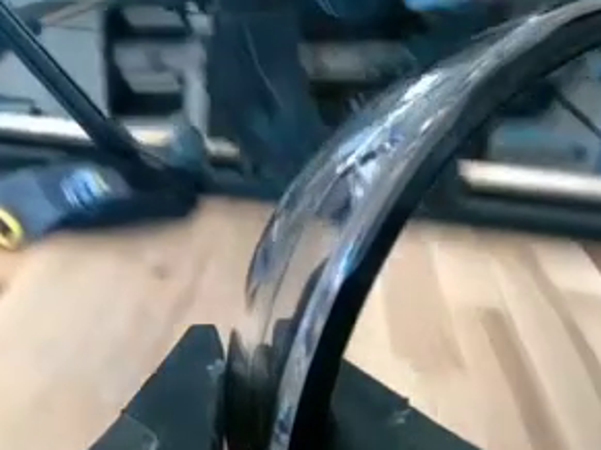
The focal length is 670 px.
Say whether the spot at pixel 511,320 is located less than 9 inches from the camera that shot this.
Nope.

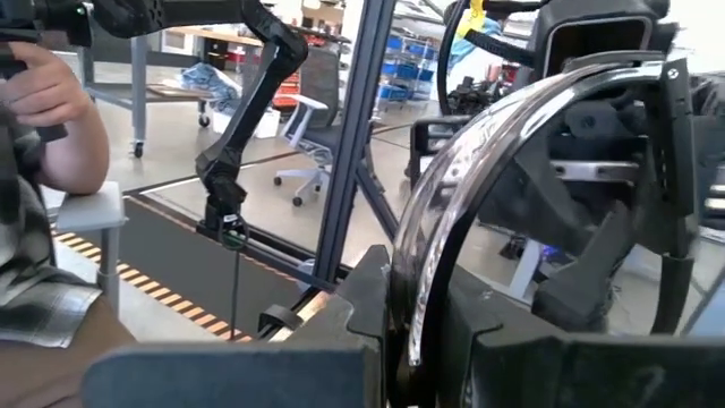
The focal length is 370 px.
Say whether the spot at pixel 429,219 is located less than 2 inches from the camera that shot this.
Nope.

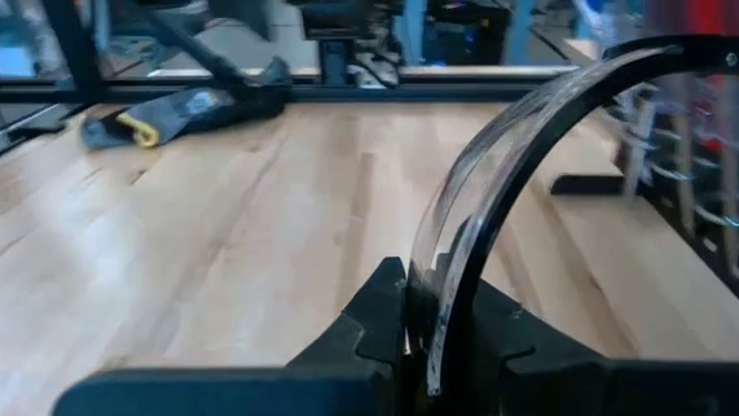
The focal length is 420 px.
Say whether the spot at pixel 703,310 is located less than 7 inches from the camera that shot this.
Nope.

